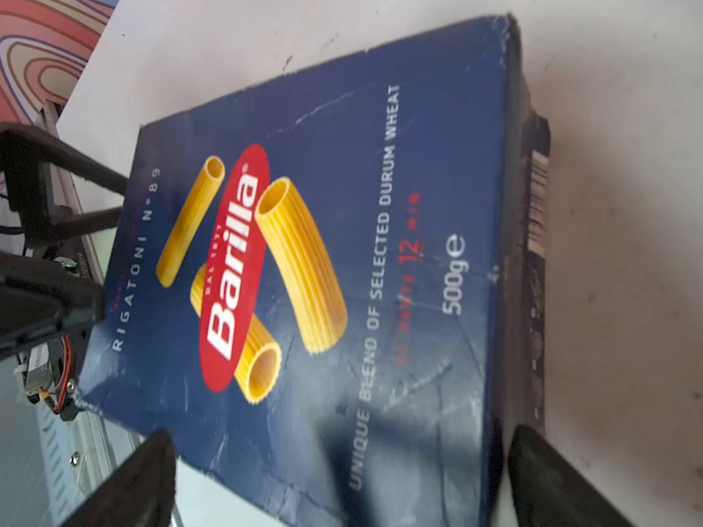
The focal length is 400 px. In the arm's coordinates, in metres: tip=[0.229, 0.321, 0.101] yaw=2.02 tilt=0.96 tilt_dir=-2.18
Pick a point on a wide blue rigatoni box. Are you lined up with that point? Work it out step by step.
Wide blue rigatoni box: at (319, 331)
Spot straight below the gripper: (357, 440)
Offset right in the picture: about -0.013 m
Offset up in the picture: about 0.026 m
Picture right, in the arm's axes = (cos(yaw), sin(yaw)) = (cos(2.02), sin(2.02)) = (-0.434, 0.901)
Picture up, in the arm's axes = (-sin(yaw), cos(yaw)) = (-0.901, -0.434)
Move = offset right * picture right + offset up * picture up = -0.013 * (-0.434, 0.901) + 0.026 * (-0.901, -0.434) = (-0.018, -0.023) m
Goal = tip + move = (0.229, 0.321) + (-0.018, -0.023) = (0.211, 0.298) m
Length of the move = sqrt((-0.018)^2 + (-0.023)^2) = 0.029 m
Lined up (within 0.02 m)? 0.029 >= 0.02, so no
